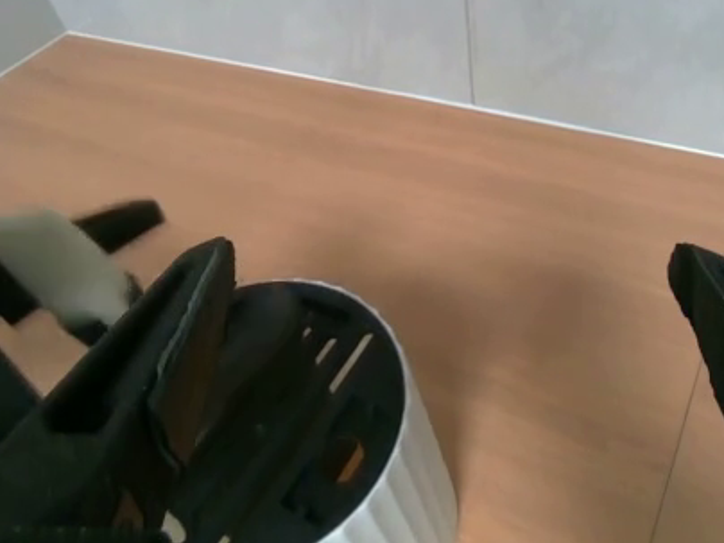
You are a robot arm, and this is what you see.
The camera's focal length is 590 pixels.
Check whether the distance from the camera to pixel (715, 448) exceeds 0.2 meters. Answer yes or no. yes
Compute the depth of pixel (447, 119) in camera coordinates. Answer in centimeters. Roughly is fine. 72
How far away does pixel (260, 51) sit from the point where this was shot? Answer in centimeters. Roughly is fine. 86
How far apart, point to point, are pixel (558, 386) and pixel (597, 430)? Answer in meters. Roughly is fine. 0.05
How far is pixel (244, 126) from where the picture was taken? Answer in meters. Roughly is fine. 0.83
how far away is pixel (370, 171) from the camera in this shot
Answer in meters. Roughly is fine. 0.71
